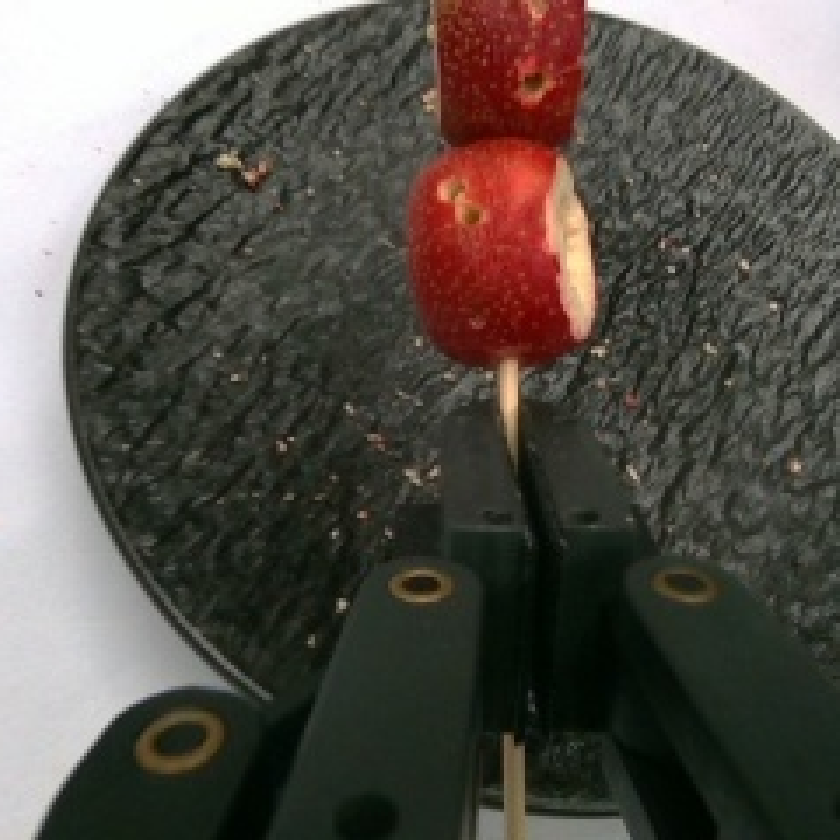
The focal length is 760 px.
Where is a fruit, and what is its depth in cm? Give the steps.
Location: (498, 225)
Endpoints: (504, 138), (504, 362)
Size in the image = 362 - 138 = 224 px
Physical size ≈ 2.8 cm
Depth = focal length · physical size / size in the image = 760 · 2.8 / 224 = 9.5 cm
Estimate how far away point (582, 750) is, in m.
0.12
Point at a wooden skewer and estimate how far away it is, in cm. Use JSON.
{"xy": [509, 376], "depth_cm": 10.0}
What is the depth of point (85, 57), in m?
0.21
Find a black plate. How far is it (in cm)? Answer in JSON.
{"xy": [771, 390], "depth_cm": 18.5}
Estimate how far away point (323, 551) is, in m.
0.15
